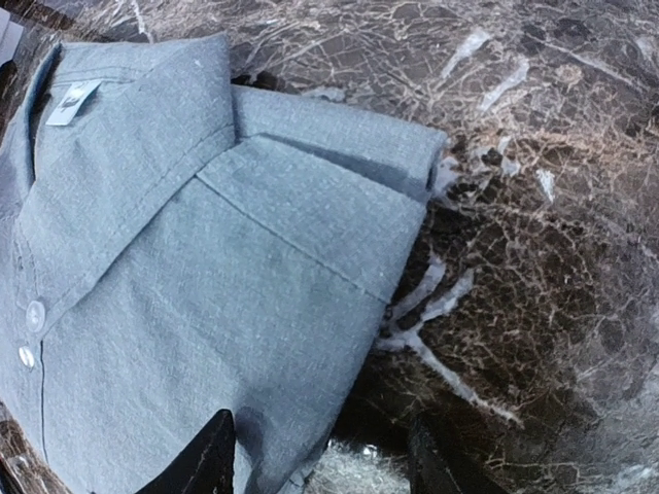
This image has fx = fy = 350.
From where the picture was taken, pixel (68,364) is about 0.117 meters away.
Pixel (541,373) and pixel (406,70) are 0.099 meters apart.
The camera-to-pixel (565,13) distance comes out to 0.078 meters.
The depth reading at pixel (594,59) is 0.075 meters.
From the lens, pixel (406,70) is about 0.099 meters away.
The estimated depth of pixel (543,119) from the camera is 0.083 meters.
